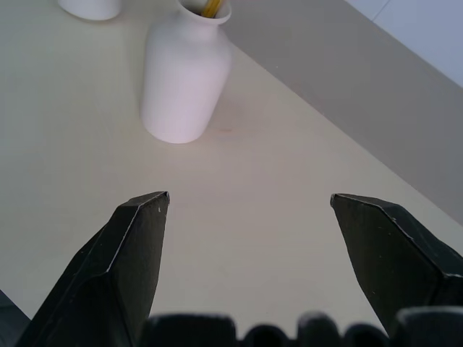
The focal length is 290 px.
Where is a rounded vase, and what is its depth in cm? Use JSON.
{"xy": [184, 72], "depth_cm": 23.7}
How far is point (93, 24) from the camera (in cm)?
36.8
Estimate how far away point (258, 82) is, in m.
0.431
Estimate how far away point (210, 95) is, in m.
0.266
